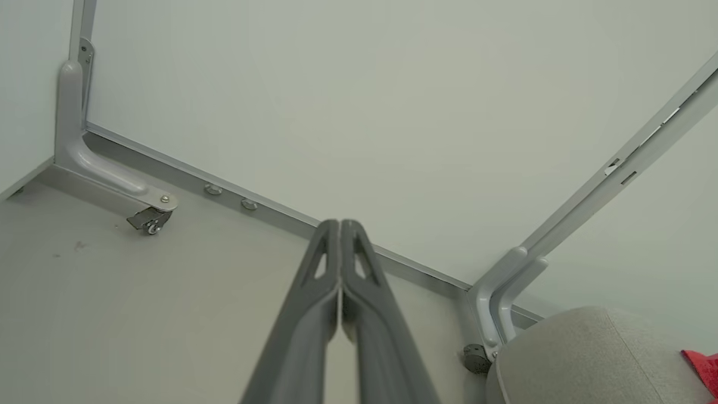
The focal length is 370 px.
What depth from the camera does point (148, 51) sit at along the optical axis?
584 millimetres

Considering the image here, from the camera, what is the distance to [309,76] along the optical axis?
2.047 feet

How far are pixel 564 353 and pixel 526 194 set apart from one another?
1.025 ft

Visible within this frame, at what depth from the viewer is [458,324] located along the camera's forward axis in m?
0.89

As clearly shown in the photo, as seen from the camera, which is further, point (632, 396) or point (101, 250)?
point (101, 250)

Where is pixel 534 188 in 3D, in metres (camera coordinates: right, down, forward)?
(0.348, -0.027, 0.766)

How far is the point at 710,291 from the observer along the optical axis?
0.93 m

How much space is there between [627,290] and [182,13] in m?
1.12

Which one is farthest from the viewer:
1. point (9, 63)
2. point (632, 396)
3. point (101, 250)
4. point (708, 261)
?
point (708, 261)

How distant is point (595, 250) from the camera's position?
2.811ft

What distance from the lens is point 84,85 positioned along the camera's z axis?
60.3 centimetres

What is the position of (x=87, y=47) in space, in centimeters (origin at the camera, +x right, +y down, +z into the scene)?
(-44.3, -25.5, 56.9)

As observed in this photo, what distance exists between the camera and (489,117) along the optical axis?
2.228 feet

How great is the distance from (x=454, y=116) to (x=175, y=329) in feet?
1.90

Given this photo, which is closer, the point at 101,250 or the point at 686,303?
the point at 101,250

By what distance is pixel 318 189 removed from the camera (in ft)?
2.47

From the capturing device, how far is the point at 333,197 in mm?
764

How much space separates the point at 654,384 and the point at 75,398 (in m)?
0.73

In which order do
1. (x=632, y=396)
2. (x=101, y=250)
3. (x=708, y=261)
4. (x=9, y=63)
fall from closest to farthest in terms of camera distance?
(x=9, y=63)
(x=632, y=396)
(x=101, y=250)
(x=708, y=261)

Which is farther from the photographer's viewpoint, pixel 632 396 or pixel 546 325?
pixel 546 325

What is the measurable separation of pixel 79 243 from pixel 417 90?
61.0cm

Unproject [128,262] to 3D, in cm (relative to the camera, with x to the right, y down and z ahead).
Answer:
(-37.6, 9.9, 57.6)

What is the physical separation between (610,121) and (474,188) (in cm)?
25.8
